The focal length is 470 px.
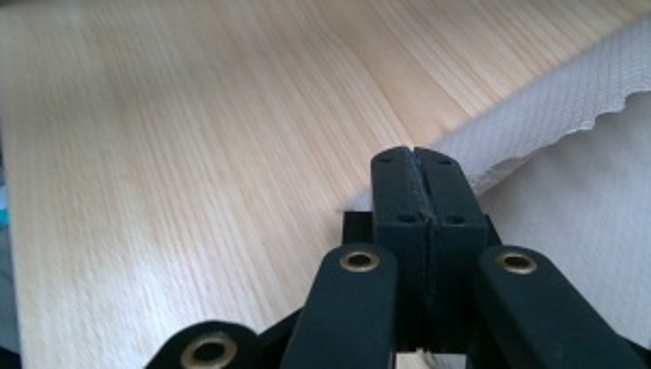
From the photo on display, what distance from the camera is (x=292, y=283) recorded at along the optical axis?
0.14m

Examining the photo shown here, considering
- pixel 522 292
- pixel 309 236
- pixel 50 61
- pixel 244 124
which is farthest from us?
pixel 50 61

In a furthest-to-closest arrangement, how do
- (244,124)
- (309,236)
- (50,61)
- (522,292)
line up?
1. (50,61)
2. (244,124)
3. (309,236)
4. (522,292)

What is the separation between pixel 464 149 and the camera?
0.515 feet

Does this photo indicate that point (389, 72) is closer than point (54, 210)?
No

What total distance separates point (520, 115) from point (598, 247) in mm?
54

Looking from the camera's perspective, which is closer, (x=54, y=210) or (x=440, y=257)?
(x=440, y=257)

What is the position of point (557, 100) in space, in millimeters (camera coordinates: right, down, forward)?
(87, -31, 166)

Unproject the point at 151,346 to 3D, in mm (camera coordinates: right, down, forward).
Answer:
(-46, 43, 131)

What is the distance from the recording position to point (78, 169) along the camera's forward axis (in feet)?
0.54

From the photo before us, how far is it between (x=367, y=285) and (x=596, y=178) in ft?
0.39

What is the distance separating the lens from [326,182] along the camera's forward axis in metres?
0.15

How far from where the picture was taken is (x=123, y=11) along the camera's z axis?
0.687ft

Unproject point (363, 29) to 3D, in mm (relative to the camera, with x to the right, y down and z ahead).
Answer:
(16, -66, 196)

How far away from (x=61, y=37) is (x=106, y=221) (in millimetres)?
96

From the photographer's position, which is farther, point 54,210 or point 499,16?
point 499,16

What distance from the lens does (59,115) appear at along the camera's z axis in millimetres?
179

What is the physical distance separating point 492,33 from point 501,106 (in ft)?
0.14

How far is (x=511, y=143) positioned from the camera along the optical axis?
157 mm

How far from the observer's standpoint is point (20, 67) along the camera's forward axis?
19.4 centimetres

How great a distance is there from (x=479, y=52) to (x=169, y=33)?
0.13 m

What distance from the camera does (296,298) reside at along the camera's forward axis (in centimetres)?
13.5

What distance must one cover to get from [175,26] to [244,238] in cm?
10.7
